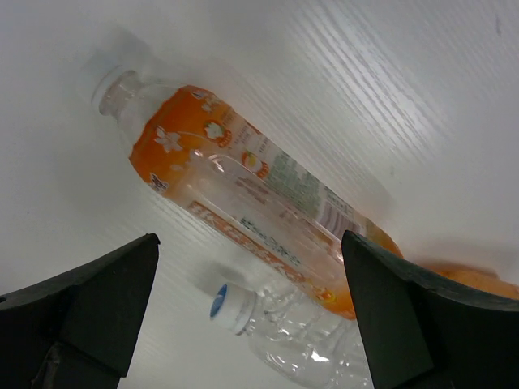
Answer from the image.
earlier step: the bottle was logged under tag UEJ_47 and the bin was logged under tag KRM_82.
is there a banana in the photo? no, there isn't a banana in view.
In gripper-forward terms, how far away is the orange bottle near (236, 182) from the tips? about 1.4 inches
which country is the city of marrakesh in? morocco
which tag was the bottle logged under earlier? UEJ_47
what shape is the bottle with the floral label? long and cylindrical
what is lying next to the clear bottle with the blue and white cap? a bottle with an orange floral label is lying next to it.
